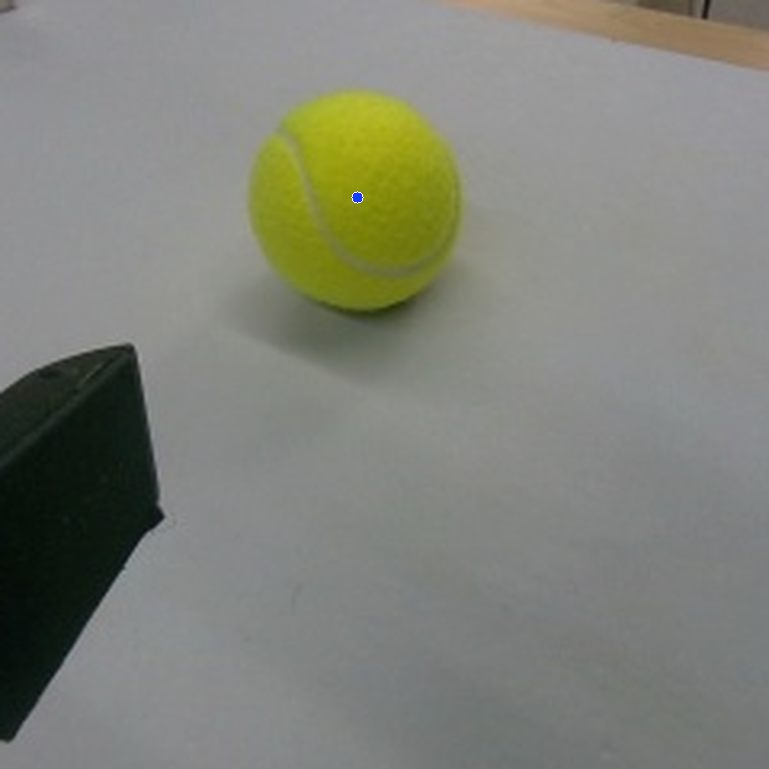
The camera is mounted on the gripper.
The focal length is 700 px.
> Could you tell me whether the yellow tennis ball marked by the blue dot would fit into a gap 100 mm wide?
yes
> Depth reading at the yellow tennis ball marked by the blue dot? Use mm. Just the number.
192
